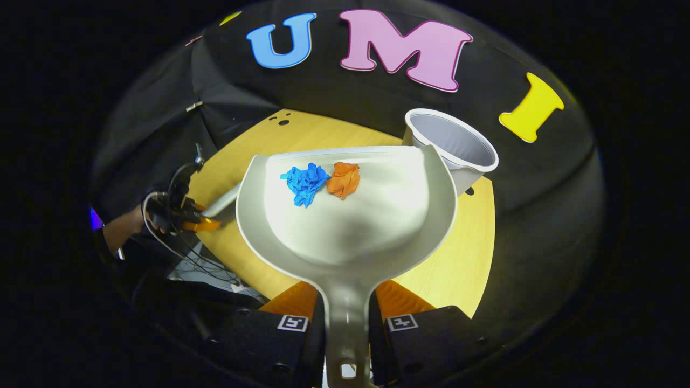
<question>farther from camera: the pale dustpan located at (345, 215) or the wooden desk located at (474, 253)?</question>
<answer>The wooden desk</answer>
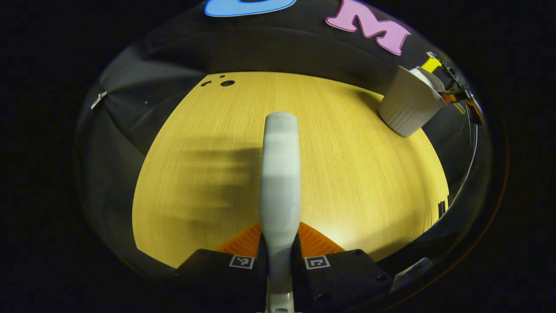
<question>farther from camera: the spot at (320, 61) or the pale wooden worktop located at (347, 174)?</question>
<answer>The spot at (320, 61)</answer>
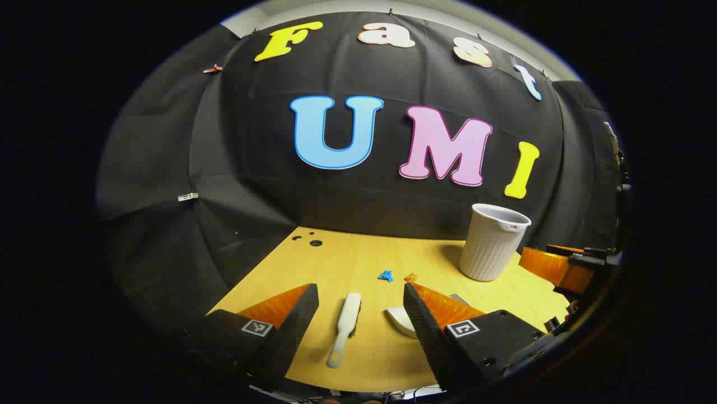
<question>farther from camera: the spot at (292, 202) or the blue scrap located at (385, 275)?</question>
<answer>The spot at (292, 202)</answer>
